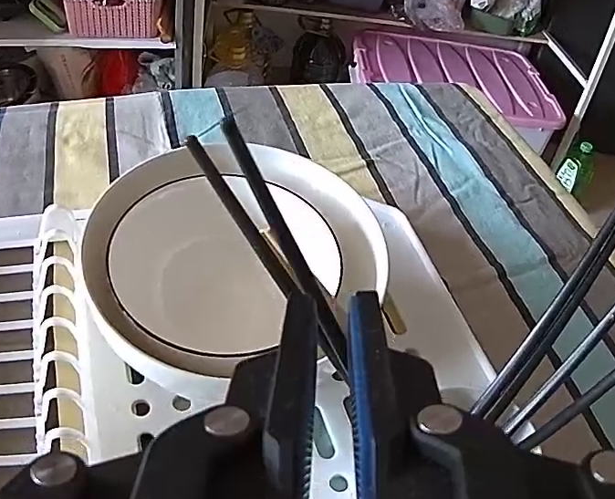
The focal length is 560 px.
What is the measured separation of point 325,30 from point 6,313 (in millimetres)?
1369

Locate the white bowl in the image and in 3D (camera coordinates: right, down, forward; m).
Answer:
(228, 259), at (-0.043, 0.006, 0.303)

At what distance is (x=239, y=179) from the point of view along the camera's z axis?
1.028 ft

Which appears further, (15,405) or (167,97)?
(167,97)

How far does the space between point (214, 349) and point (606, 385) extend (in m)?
0.164

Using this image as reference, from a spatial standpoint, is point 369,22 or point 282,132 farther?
point 369,22

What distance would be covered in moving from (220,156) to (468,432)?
0.859 ft

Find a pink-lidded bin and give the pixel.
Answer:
(456, 77)

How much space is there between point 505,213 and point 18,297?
1.204 feet

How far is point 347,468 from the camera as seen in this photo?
0.278m

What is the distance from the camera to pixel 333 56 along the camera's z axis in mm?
1497

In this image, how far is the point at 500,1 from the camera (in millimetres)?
1398

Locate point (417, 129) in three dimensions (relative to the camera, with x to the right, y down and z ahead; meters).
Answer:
(0.102, -0.110, 0.504)

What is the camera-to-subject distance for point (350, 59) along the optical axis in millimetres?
1530

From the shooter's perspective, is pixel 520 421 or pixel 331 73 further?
pixel 331 73

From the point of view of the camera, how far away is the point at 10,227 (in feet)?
1.143

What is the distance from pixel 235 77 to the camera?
4.470 ft

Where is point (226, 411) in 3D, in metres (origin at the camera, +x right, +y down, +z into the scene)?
(-0.013, 0.026, 0.086)

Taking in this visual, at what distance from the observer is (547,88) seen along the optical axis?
4.868ft

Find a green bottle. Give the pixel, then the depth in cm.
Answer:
[579,168], 141.5 cm
